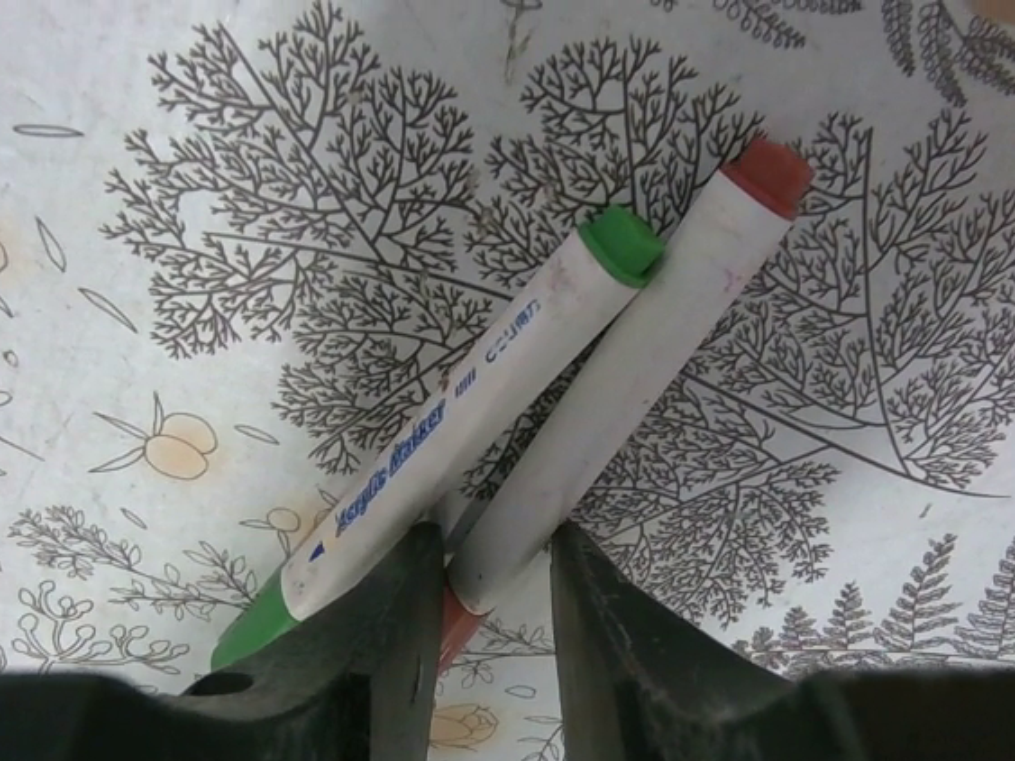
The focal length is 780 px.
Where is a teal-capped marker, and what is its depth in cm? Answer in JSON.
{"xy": [601, 265], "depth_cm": 11.0}
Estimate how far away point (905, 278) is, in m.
0.12
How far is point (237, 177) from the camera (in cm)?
11.1
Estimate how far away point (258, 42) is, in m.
0.10
